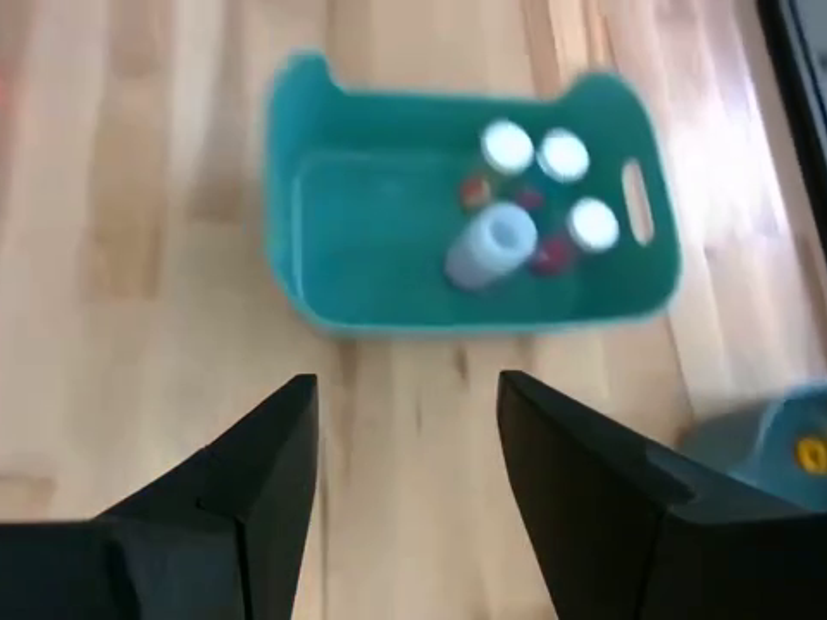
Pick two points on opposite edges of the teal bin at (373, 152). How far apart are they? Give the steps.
Actual size ≈ 13.2 cm
Opposite edges: (472, 97), (472, 331)
Apparent size = 331 - 97 = 234 px
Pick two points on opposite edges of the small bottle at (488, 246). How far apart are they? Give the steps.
Actual size ≈ 3.3 cm
Opposite edges: (468, 226), (513, 271)
Apparent size = sqrt((513 - 468)^2 + (271 - 226)^2) = 64 px
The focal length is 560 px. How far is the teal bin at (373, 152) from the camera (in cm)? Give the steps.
Distance = focal length * actual size / apparent size = 560 * 13.2 / 234 = 31.6 cm
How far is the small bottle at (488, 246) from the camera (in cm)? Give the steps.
Distance = focal length * actual size / apparent size = 560 * 3.3 / 64 = 28.9 cm
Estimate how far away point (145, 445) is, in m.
0.283
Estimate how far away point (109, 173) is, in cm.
31.7
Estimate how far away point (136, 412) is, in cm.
28.7
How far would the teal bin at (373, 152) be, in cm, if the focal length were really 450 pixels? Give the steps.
Distance = focal length * actual size / apparent size = 450 * 13.2 / 234 = 25.4 cm
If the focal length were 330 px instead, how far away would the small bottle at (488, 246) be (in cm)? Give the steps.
Distance = focal length * actual size / apparent size = 330 * 3.3 / 64 = 17.0 cm
